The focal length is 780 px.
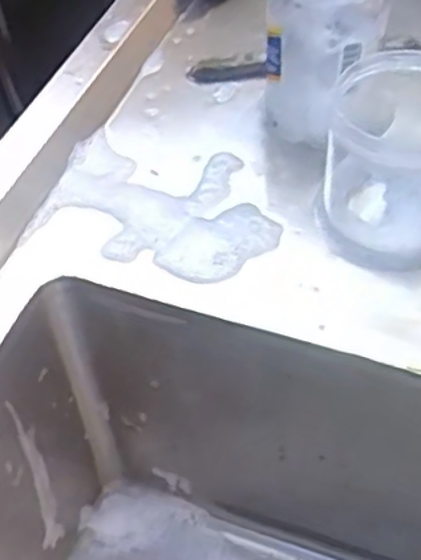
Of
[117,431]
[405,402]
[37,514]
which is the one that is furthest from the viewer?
[117,431]

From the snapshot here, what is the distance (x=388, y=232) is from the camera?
466mm

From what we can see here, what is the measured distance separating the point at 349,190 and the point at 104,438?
10.65 inches

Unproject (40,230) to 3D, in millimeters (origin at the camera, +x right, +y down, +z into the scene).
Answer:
(-106, -31, 489)

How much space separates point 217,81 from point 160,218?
0.475 ft

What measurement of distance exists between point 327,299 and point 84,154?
200 mm

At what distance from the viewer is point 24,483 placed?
1.646 ft

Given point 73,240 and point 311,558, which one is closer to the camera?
point 73,240

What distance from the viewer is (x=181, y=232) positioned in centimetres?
48.0

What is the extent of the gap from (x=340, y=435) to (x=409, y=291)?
0.10m

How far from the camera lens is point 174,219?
0.49m

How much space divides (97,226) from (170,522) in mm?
276

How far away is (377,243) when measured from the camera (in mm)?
464

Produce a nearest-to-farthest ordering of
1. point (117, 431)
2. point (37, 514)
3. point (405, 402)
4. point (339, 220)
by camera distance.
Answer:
point (405, 402)
point (339, 220)
point (37, 514)
point (117, 431)

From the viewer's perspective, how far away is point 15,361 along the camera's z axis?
45.0 centimetres

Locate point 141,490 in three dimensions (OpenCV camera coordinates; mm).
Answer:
(-58, 177, 652)

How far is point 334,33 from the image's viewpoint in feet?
1.54

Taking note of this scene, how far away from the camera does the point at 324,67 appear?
49.4 centimetres

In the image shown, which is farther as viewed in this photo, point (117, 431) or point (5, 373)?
point (117, 431)

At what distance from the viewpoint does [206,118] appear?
56.0cm

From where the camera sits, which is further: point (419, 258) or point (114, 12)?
point (114, 12)

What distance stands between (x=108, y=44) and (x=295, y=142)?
164 mm

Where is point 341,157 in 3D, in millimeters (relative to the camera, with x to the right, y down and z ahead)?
(84, -78, 503)
